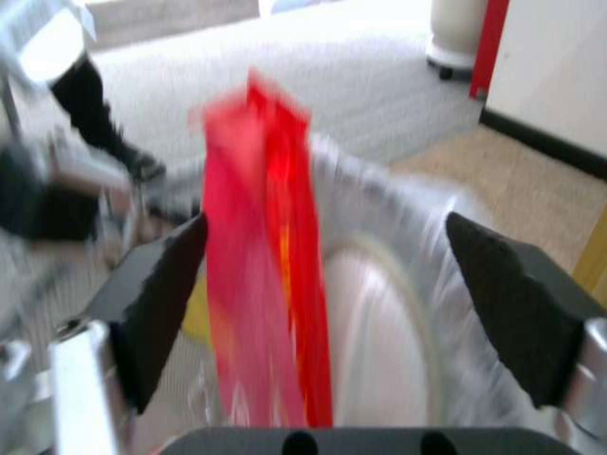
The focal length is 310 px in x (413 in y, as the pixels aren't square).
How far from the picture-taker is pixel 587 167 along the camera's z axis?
2.843 ft

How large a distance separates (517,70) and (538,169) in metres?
0.258

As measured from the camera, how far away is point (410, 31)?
200.2 centimetres

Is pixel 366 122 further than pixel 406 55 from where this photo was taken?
No

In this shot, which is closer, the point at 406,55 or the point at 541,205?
the point at 541,205

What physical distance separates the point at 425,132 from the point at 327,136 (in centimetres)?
35.2

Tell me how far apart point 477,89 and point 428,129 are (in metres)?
0.319

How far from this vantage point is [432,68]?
5.030ft

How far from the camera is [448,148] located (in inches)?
39.98

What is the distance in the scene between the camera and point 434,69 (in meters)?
1.517

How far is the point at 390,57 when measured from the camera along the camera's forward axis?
5.546ft

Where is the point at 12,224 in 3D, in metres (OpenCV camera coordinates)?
(-0.122, -0.001, 0.127)

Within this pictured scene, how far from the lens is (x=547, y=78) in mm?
901

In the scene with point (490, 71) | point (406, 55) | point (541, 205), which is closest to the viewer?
point (541, 205)

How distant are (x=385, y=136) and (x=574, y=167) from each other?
1.833 ft

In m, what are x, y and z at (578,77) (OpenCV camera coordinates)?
(0.762, -0.313, 0.836)

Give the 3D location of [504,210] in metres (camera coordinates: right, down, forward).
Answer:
(0.524, -0.033, 0.791)

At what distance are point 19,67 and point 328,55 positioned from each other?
1.831 m

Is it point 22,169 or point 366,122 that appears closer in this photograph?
point 22,169

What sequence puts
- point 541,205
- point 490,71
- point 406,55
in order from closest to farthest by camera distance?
1. point 541,205
2. point 490,71
3. point 406,55

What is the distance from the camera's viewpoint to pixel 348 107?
1300 mm

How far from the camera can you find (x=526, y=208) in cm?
78.9

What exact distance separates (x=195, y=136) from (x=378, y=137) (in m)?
0.694
